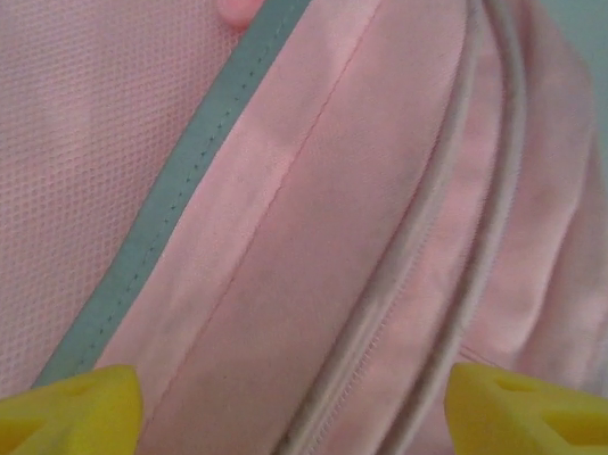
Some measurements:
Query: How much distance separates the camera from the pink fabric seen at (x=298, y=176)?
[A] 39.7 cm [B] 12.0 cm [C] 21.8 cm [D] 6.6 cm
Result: B
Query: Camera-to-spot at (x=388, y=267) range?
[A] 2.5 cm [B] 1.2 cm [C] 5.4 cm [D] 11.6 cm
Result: D
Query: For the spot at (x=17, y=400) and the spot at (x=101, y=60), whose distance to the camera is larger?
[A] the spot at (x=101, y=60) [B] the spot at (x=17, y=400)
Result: A
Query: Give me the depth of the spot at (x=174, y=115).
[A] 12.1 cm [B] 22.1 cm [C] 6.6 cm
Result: A
